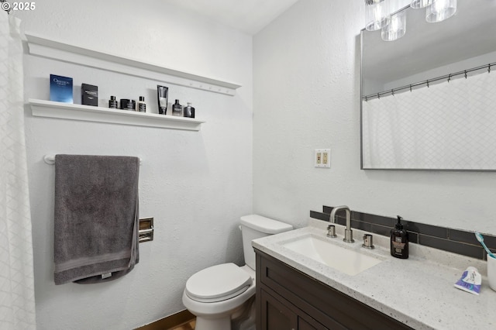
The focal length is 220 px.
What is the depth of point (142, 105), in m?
1.52
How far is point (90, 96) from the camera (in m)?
1.36
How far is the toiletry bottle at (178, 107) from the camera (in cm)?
164.3
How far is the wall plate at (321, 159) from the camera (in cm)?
147.4
